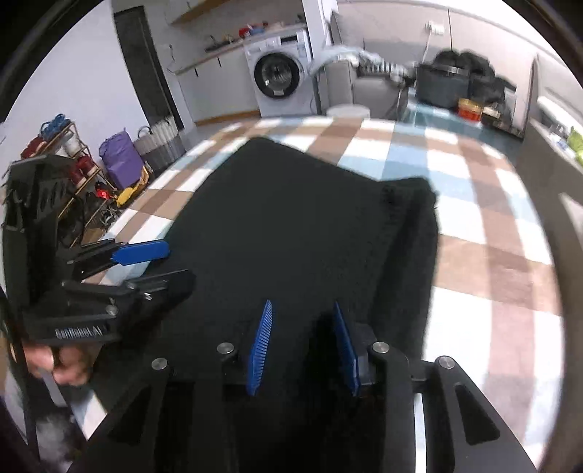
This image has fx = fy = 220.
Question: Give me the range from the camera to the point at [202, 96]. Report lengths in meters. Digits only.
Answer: 2.30

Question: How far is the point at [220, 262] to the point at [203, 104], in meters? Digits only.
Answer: 3.23

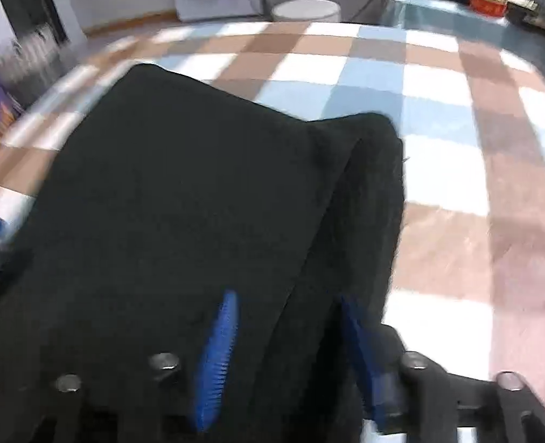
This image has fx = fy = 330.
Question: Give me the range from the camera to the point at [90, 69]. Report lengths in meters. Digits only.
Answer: 0.46

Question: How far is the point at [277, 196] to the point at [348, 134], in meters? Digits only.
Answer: 0.07

